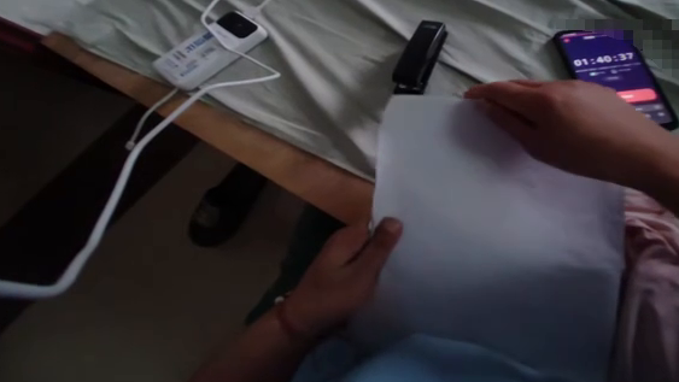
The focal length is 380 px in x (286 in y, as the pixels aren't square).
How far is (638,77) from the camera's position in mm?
339

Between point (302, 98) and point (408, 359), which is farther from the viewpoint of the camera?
point (302, 98)

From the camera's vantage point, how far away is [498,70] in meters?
0.386

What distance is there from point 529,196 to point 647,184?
105mm

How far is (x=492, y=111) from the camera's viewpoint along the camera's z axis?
0.265m

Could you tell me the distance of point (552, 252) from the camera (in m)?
0.326

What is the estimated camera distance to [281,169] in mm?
443

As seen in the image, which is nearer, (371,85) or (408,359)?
(408,359)

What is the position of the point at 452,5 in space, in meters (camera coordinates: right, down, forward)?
(0.139, -0.299, 0.401)

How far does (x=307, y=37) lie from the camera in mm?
457

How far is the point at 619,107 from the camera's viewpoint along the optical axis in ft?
0.700

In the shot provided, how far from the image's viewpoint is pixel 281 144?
0.448 m

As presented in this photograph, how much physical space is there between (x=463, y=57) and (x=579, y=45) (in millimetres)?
131

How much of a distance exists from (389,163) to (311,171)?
0.439 feet

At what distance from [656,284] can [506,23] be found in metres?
0.370

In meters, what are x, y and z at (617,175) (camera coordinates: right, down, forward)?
(0.169, -0.010, 0.218)

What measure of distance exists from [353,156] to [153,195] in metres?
0.841

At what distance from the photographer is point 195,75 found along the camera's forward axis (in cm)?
47.2

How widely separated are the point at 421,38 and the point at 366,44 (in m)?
0.086

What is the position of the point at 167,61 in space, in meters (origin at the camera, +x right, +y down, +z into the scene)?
(-0.226, -0.218, 0.482)
